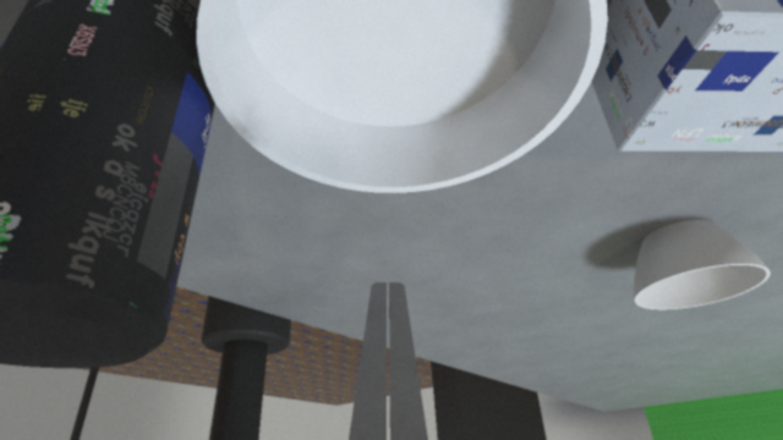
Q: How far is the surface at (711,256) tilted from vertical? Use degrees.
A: 14
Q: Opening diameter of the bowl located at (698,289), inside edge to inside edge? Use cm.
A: 8.1
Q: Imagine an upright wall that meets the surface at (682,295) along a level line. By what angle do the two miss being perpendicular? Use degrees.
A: 74
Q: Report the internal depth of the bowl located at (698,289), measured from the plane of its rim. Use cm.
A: 3.8
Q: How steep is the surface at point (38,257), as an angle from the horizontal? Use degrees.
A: 90
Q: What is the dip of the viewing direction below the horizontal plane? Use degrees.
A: 31
